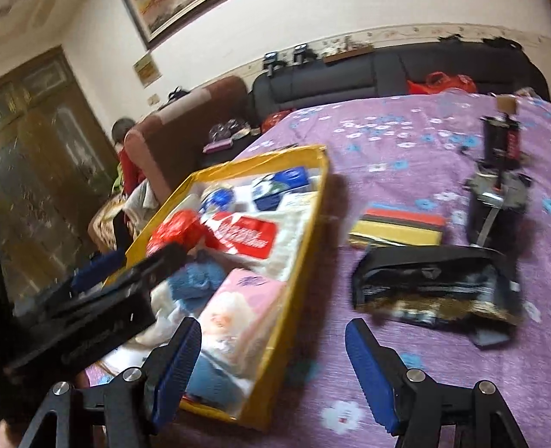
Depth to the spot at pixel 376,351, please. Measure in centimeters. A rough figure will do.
8 centimeters.
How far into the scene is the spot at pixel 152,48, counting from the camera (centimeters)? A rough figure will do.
178 centimeters.
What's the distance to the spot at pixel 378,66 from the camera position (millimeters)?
1154 millimeters.
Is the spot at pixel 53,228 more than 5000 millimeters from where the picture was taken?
No.
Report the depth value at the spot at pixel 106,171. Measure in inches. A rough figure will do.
107 inches.
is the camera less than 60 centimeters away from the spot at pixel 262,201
Yes.
